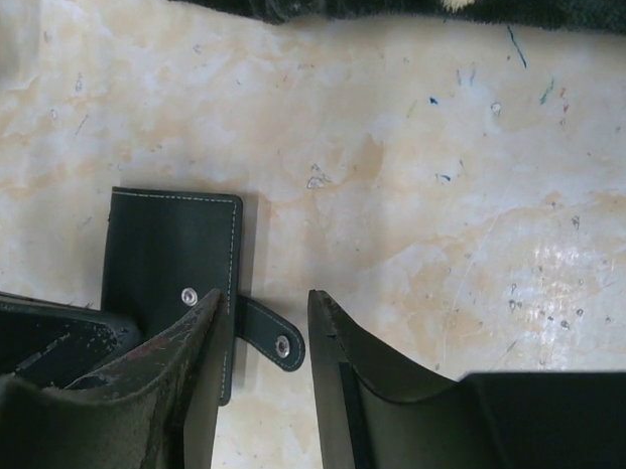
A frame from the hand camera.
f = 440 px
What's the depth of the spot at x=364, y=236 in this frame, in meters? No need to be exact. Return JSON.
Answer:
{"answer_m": 0.21}
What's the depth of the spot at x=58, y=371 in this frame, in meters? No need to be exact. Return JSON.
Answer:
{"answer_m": 0.19}
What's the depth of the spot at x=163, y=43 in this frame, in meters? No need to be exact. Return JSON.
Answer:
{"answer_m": 0.23}
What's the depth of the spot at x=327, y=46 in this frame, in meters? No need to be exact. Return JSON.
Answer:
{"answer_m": 0.21}
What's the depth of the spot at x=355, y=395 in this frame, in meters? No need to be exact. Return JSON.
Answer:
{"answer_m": 0.07}
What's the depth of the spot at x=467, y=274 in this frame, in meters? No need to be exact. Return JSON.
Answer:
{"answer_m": 0.20}
